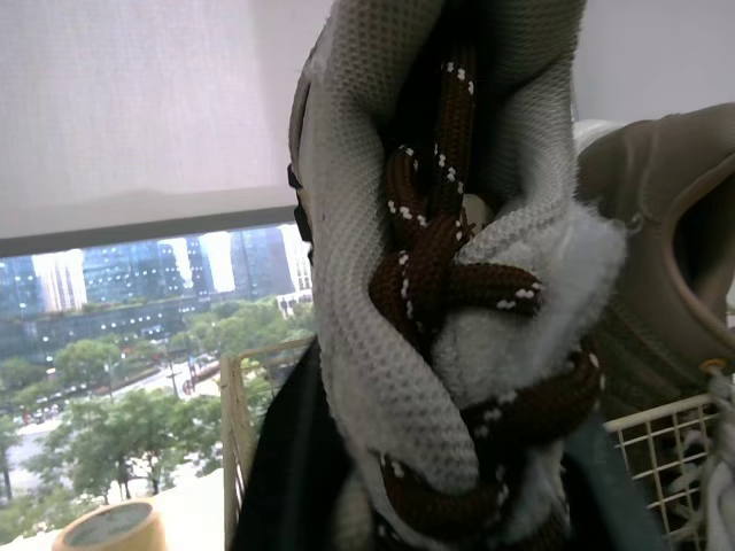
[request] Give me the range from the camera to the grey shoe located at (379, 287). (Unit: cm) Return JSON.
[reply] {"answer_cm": 5.9}
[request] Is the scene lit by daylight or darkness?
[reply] daylight
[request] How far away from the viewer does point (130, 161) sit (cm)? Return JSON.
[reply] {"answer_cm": 77.9}
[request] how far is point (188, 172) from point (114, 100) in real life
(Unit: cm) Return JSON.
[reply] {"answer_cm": 17.0}
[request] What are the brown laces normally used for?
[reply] tying a shoe
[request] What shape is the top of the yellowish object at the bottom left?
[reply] round
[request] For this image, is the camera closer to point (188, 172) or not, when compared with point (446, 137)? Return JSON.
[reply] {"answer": false}
